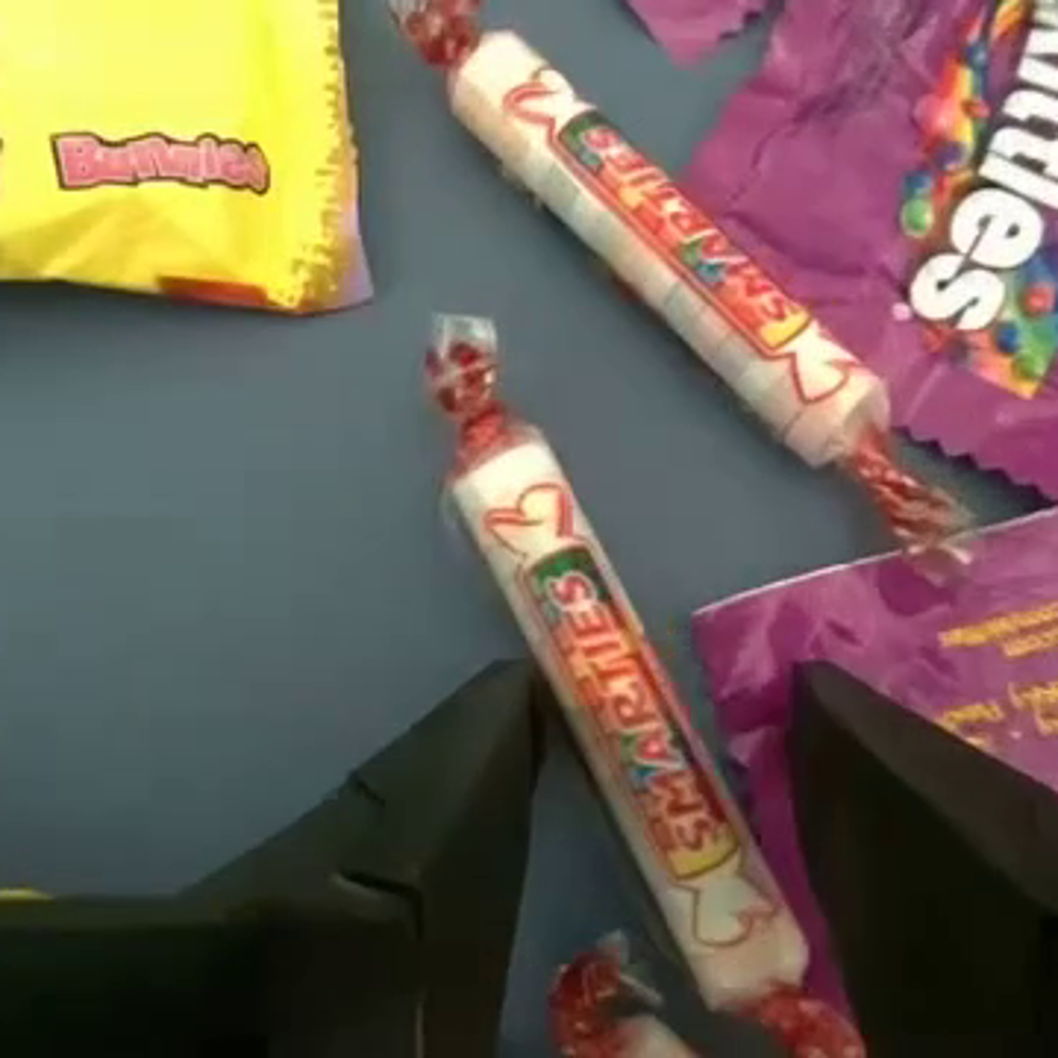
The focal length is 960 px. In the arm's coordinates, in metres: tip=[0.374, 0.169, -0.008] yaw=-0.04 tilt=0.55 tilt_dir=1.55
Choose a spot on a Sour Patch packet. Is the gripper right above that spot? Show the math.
Sour Patch packet: pixel (19, 148)
Where the gripper would land: (671, 695)
Offset right in the image ~ -0.072 m
Offset up in the image ~ 0.058 m
Image right, in the arm's axes = (cos(yaw), sin(yaw)) = (cos(-0.04), sin(-0.04)) = (0.999, -0.040)
Image up, in the arm's axes = (-sin(yaw), cos(yaw)) = (0.040, 0.999)
Move = offset right * image right + offset up * image up = -0.072 * (0.999, -0.040) + 0.058 * (0.040, 0.999) = (-0.070, 0.061) m
Target = tip + move = (0.374, 0.169) + (-0.070, 0.061) = (0.304, 0.230) m
Length of the move = sqrt((-0.070)**2 + 0.061**2) = 0.093 m
Lined up (within 0.02 m)? 0.093 >= 0.02, so no
